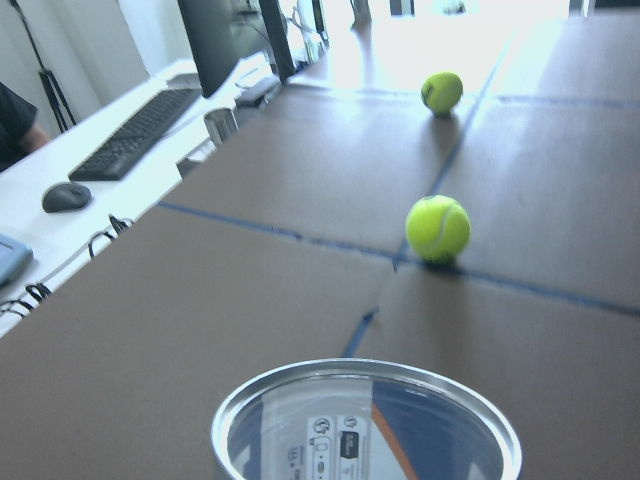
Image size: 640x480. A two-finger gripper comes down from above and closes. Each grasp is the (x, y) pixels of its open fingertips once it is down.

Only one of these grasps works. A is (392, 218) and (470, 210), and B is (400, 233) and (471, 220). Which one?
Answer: B

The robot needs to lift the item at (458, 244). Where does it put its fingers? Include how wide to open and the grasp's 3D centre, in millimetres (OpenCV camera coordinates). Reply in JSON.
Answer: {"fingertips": [[400, 236], [477, 229]], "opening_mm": 81, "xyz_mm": [127, -10, 500]}

